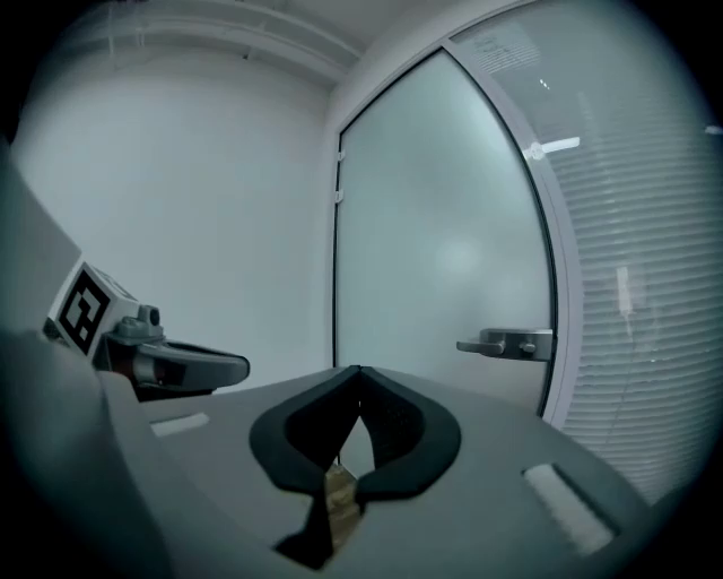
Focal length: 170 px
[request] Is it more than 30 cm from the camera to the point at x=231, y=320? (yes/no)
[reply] yes
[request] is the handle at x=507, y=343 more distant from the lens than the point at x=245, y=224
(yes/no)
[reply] no
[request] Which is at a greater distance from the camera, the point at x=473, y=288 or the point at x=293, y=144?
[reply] The point at x=293, y=144 is the farther one.
